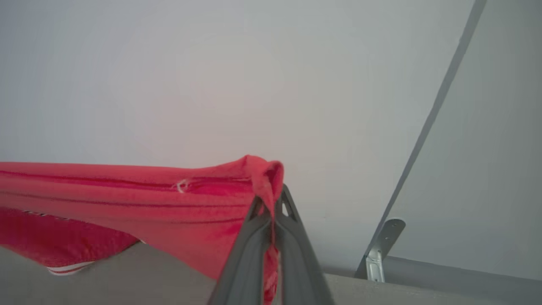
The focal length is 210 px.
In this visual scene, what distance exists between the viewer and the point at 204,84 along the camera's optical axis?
346 millimetres

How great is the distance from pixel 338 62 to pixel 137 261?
0.440 metres

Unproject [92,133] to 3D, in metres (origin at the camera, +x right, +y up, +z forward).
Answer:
(-0.340, 0.035, 0.396)

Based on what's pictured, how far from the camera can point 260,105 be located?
0.333m

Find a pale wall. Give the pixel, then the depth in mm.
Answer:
(211, 84), 345 mm

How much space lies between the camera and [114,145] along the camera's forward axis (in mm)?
404

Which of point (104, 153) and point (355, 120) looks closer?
point (355, 120)

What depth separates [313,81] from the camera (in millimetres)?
322

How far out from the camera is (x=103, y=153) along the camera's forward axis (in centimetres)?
41.8

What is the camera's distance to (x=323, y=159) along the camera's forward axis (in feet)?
1.161

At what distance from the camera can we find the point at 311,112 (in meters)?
0.319

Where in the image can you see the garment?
(127, 191)

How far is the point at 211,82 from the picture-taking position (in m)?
0.345

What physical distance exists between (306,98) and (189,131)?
20.3 centimetres

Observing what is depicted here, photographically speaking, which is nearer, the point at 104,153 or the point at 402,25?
the point at 402,25

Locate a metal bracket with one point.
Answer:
[379,254]

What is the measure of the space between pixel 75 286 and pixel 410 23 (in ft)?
1.952

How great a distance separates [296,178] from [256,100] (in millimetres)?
158

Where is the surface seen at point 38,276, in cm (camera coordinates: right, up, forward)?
(-33.6, -18.1, 28.3)
